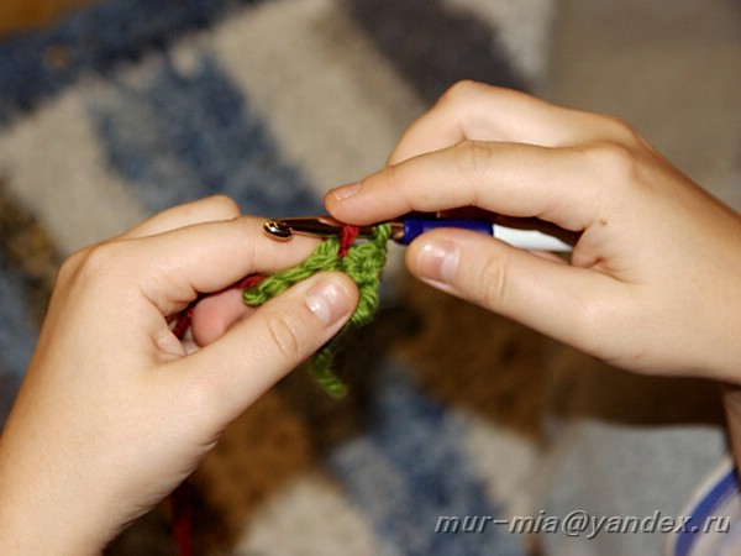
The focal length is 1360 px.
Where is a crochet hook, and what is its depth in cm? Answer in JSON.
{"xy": [416, 229], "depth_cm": 39.0}
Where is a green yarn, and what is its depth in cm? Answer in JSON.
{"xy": [355, 268], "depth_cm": 38.5}
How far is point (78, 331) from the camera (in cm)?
36.3
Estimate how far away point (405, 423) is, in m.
0.543
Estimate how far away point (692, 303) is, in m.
0.370
